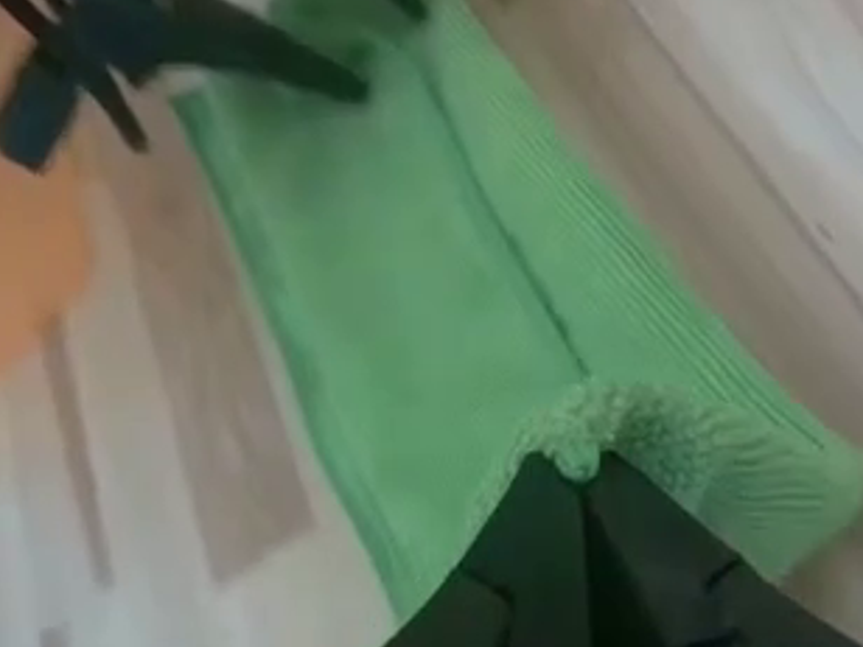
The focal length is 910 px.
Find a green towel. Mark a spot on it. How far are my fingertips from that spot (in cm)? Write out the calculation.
Where the fingertips would meet: at (555, 483), depth ≈ 10.9 cm
Green towel: at (494, 329), depth ≈ 25.7 cm
Forward = object depth - fingertip depth = 25.7 - 10.9 = 14.8 cm
Right of the fingertips ≈ -0.3 cm
Down from the fingertips ≈ -1.8 cm
Straight-line distance = sqrt(forward^2 + right^2 + down^2) = sqrt(14.8^2 + (-0.3)^2 + (-1.8)^2) = 14.9 cm
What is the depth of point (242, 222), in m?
0.331
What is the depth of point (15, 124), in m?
0.269
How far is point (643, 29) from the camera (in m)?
0.263
